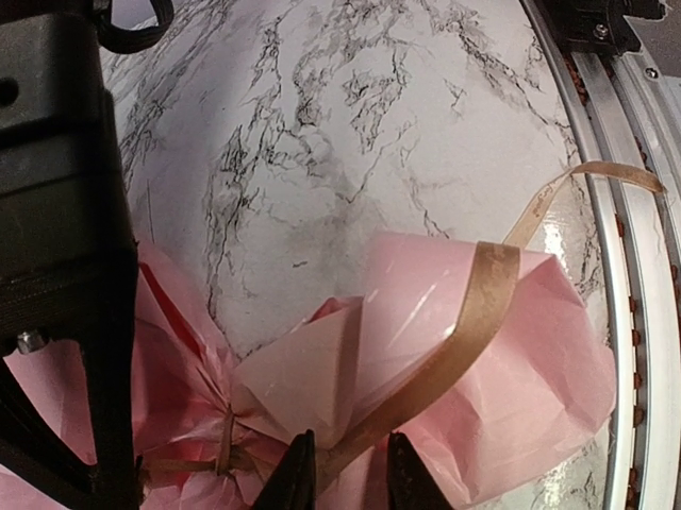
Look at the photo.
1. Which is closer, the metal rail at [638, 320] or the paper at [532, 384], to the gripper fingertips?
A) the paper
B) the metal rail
A)
